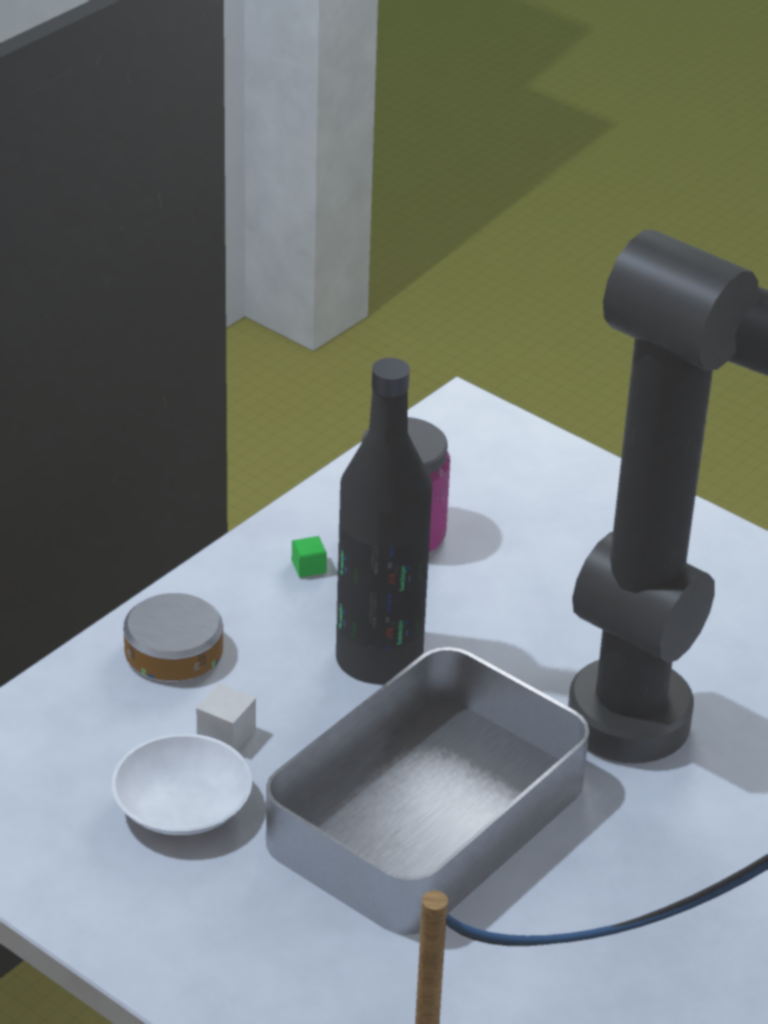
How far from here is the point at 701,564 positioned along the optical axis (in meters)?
2.368

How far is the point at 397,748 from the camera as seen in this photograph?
7.086 ft

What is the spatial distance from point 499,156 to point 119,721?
249.8 cm

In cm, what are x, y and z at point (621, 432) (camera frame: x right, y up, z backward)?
(35.3, 11.8, -388.5)

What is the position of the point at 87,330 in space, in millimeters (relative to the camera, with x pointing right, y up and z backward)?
(-298, 182, -2625)

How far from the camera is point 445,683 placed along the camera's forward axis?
2196 mm

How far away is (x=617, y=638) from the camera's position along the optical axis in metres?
2.109

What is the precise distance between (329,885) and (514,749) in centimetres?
22.4

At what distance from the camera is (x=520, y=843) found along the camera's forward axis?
2072 mm

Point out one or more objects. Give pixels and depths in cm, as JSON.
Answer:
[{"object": "block", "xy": [227, 716], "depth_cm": 213.6}, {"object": "bottle", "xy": [383, 539], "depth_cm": 212.9}]

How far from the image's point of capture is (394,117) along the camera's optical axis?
4.608m

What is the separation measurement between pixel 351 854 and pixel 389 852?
0.085m

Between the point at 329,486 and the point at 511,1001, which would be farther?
the point at 329,486

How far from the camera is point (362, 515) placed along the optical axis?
2.120 m

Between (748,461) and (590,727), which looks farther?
(748,461)

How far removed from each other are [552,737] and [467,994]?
0.271 m

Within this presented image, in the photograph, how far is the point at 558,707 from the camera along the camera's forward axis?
2125 mm

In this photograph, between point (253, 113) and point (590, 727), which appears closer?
point (590, 727)
